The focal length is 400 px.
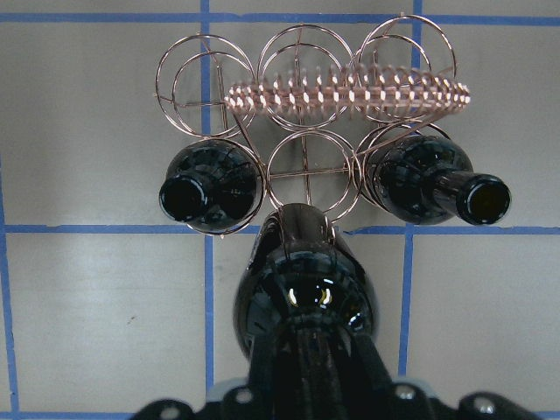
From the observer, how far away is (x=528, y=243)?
48.2cm

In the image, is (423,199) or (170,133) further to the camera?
(170,133)

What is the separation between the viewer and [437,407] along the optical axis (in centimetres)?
11.0

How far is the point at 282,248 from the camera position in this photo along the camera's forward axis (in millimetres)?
198

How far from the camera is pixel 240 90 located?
153mm

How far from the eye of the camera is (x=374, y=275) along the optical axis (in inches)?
19.07

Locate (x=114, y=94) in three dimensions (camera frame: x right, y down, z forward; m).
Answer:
(-0.193, -0.127, 0.456)

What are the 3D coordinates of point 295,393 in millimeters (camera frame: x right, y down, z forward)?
(3, 54, 117)

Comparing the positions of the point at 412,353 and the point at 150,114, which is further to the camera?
the point at 412,353

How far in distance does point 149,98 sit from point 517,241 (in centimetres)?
46.2

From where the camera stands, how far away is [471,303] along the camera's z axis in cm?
48.9

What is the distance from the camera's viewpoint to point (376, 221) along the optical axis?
1.563ft

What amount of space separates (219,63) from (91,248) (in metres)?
0.26

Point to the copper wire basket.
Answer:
(350, 87)

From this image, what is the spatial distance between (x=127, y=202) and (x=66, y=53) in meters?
0.18

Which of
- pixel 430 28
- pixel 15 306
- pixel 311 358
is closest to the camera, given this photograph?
pixel 311 358

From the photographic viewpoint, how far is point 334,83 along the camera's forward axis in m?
0.14

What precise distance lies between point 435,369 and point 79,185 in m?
0.48
